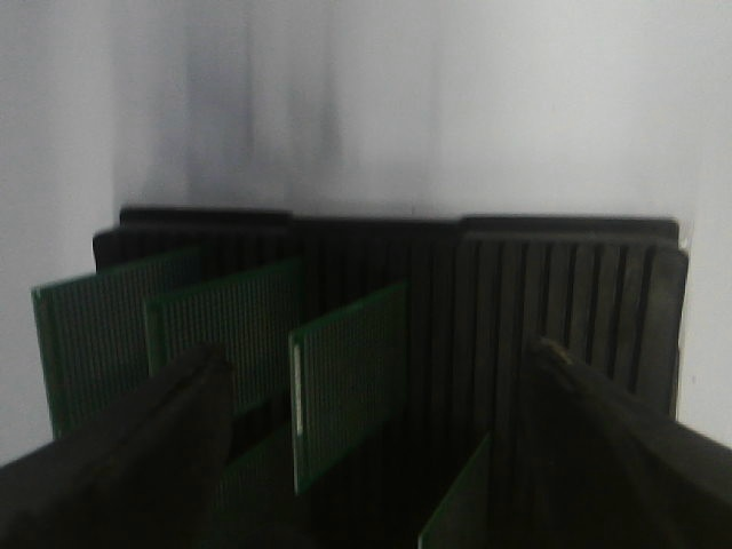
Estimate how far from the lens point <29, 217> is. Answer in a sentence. Looking through the camera, point <29, 217> is about 310 mm away.
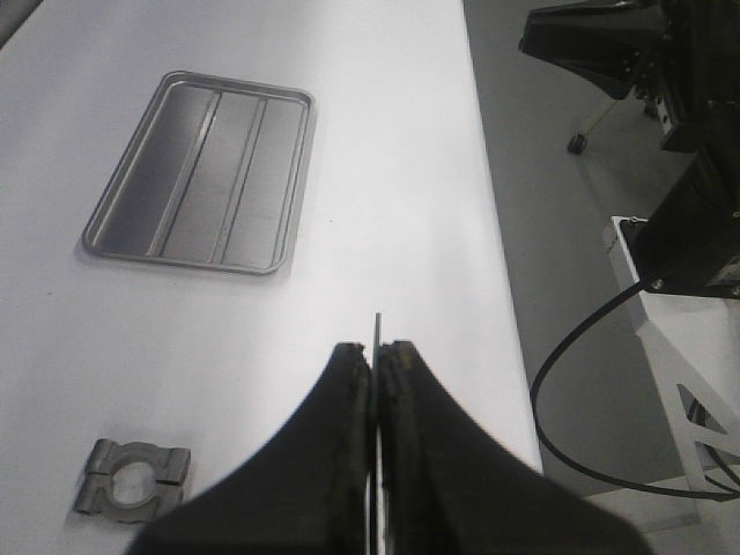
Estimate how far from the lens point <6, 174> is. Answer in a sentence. Looking through the camera, point <6, 174> is about 455 mm away.
